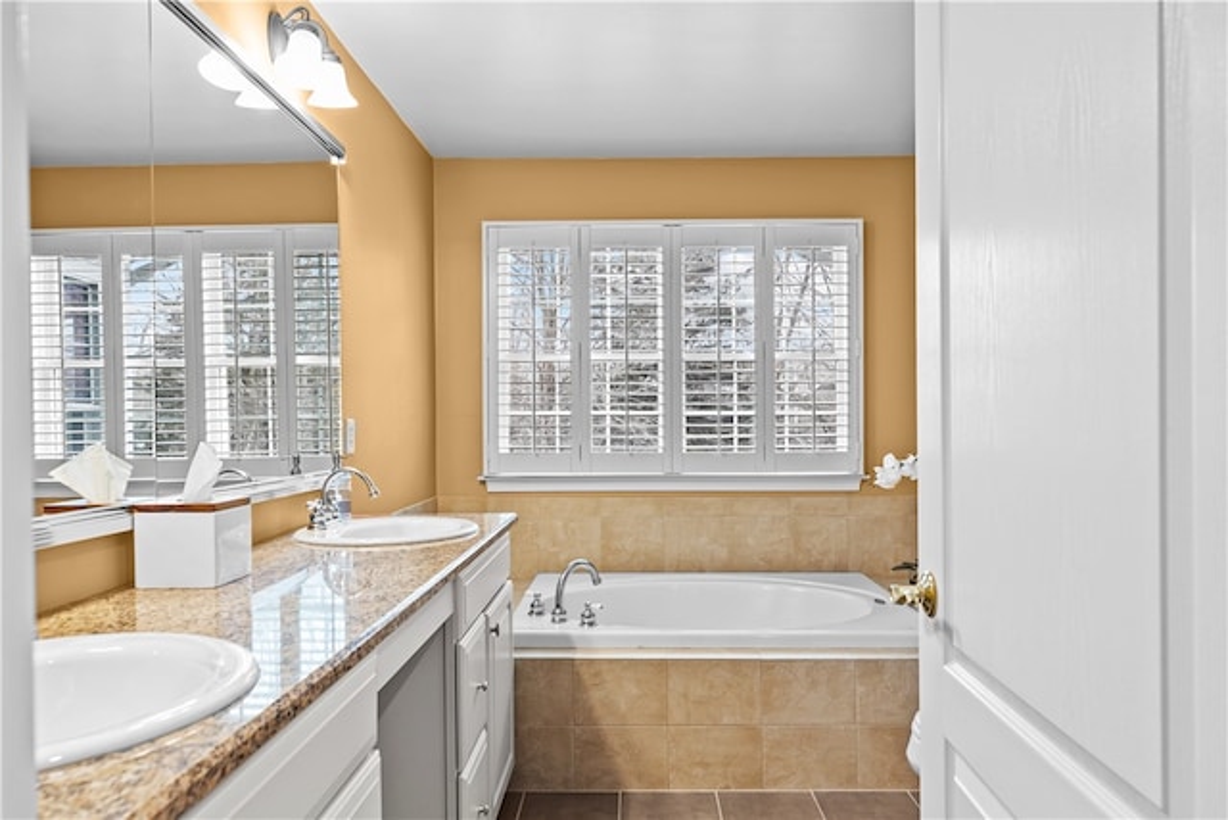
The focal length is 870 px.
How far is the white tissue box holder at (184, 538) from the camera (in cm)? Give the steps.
Edges: (132, 543), (252, 543)
Physical size ≈ 22.3 cm
Size in the image = 252 - 132 = 120 px
Depth = focal length × physical size / size in the image = 870 × 22.3 / 120 = 161.7 cm
